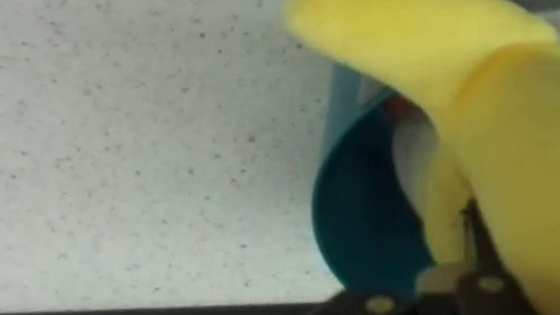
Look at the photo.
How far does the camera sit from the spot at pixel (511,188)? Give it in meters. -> 0.140 meters.
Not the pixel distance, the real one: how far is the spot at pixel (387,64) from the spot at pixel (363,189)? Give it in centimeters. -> 7.2 centimeters.
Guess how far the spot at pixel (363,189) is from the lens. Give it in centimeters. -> 23.6 centimeters.
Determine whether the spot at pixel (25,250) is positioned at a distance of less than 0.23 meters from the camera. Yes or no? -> No.
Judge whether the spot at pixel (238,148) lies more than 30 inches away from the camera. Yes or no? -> No.
